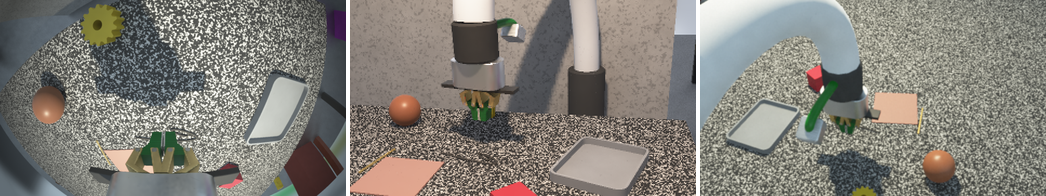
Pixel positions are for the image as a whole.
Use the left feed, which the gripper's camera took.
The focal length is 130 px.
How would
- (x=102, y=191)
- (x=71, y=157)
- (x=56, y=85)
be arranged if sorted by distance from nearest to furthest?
(x=56, y=85)
(x=71, y=157)
(x=102, y=191)

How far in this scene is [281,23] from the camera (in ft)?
0.39

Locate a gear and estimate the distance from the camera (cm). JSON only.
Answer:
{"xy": [107, 26], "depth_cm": 10.5}

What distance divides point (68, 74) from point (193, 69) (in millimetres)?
172

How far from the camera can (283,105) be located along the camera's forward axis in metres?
0.18

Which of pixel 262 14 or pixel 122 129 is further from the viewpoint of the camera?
pixel 122 129

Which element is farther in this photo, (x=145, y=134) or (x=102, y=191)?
(x=102, y=191)

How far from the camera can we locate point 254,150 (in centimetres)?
23.4

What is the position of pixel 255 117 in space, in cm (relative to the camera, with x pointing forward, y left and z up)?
(18.1, -12.9, -3.1)

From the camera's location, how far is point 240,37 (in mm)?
132

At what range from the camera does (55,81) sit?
0.15 metres

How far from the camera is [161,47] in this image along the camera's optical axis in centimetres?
13.9

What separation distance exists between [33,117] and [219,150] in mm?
414

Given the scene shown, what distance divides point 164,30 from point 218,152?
219mm

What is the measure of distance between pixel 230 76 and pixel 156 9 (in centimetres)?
11.7

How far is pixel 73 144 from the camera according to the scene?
221 mm

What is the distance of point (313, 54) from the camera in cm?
13.2

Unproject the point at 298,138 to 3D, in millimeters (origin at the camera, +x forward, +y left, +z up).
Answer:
(233, -329, -107)

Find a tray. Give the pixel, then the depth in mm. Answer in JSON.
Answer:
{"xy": [276, 110], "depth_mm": 180}

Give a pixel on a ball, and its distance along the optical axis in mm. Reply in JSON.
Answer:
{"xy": [48, 104], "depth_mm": 123}
